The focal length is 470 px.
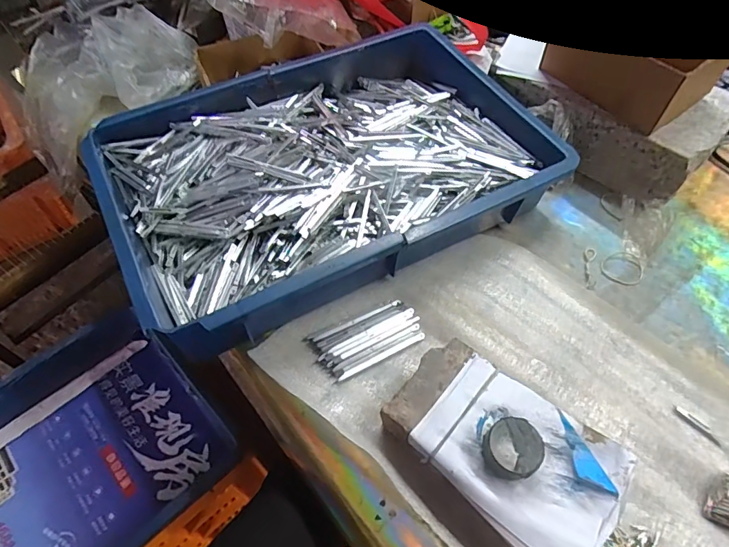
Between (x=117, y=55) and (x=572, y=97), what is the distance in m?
0.527

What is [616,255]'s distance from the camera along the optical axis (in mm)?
486

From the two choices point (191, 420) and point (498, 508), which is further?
point (191, 420)

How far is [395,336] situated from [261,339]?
12.1cm

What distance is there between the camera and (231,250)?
45.0cm

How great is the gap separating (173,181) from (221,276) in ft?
0.362

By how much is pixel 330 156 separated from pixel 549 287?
25.5cm

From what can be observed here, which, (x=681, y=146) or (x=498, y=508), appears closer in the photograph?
(x=498, y=508)

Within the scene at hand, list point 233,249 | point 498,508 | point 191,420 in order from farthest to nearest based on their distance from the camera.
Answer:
point 191,420 → point 233,249 → point 498,508

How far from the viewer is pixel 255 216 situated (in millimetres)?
450

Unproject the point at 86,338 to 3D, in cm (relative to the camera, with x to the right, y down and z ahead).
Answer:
(-38.0, 8.8, 64.4)

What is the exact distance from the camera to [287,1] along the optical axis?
54.2 centimetres

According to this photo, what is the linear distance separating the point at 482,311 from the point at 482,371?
3.06 inches

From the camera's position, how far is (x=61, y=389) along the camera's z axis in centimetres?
64.7

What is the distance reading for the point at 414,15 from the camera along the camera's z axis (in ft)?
2.201

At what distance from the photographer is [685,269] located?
47.7cm

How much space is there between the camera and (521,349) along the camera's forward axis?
1.375 ft

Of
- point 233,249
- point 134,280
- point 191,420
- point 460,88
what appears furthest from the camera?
point 191,420

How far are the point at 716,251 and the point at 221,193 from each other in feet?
1.669

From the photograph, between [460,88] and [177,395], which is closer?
[460,88]

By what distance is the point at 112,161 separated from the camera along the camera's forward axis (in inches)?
18.47

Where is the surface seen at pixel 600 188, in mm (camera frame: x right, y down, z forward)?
(270, -98, 539)

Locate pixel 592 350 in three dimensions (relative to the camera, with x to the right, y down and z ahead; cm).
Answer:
(20.3, 6.9, 42.0)
